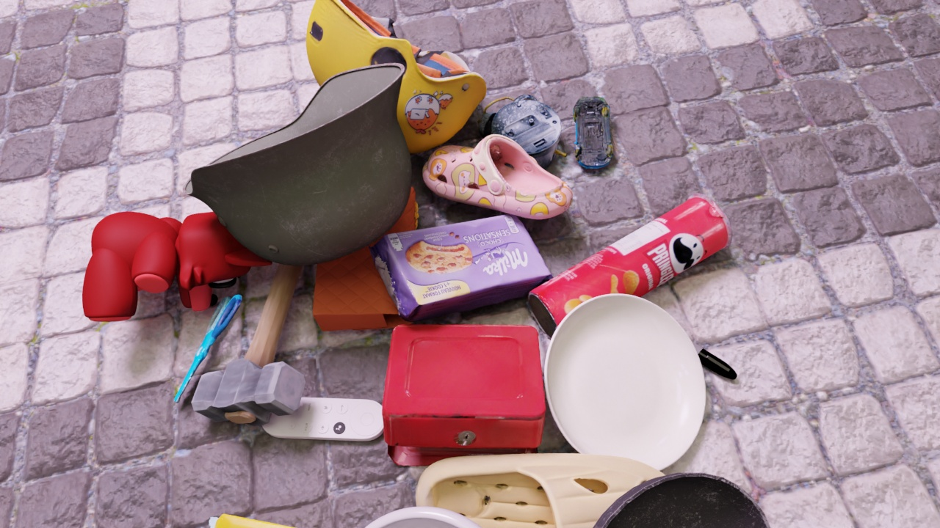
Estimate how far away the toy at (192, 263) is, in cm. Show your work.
Edge pixels: (88, 261), (271, 262)
Physical span across the line of sight: about 20.8 cm
Span in pixels = sqrt((271 - 88)^2 + (262 - 261)^2) = 183 px
Focal length: about 670 px
Depth = focal length * physical span / span in pixels = 670 * 20.8 / 183 = 76.2 cm
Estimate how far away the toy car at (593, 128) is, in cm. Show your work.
Edge pixels: (592, 96), (596, 170)
Physical span across the line of sight: about 9.5 cm
Span in pixels = sqrt((596 - 592)^2 + (170 - 96)^2) = 74 px
Depth = focal length * physical span / span in pixels = 670 * 9.5 / 74 = 86.0 cm
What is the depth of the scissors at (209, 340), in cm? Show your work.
Edge pixels: (240, 294), (174, 402)
Physical span across the line of sight: about 14.0 cm
Span in pixels = sqrt((240 - 174)^2 + (402 - 294)^2) = 127 px
Depth = focal length * physical span / span in pixels = 670 * 14.0 / 127 = 73.9 cm
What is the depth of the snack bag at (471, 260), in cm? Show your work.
Edge pixels: (383, 281), (538, 250)
Physical span across the line of sight: about 17.6 cm
Span in pixels = sqrt((538 - 383)^2 + (281 - 250)^2) = 158 px
Depth = focal length * physical span / span in pixels = 670 * 17.6 / 158 = 74.6 cm
